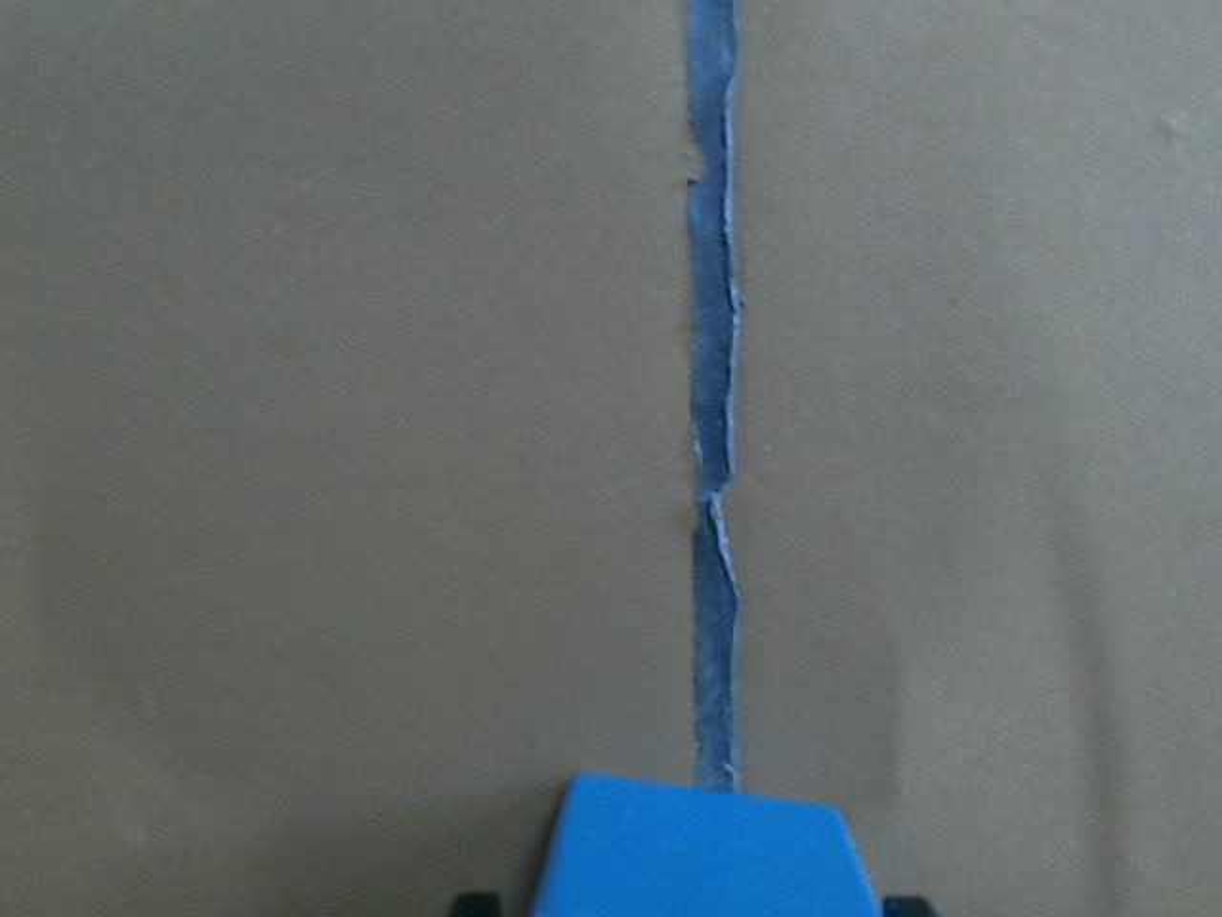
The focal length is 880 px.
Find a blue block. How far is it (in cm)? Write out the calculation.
Position in the image: (638, 849)
Endpoints: (552, 846), (852, 846)
Size in the image = 852 - 552 = 300 px
Physical size ≈ 5.1 cm
Distance = focal length · physical size / size in the image = 880 · 5.1 / 300 = 15.0 cm
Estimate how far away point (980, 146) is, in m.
0.156
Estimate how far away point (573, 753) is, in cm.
16.7
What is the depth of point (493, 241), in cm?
16.2
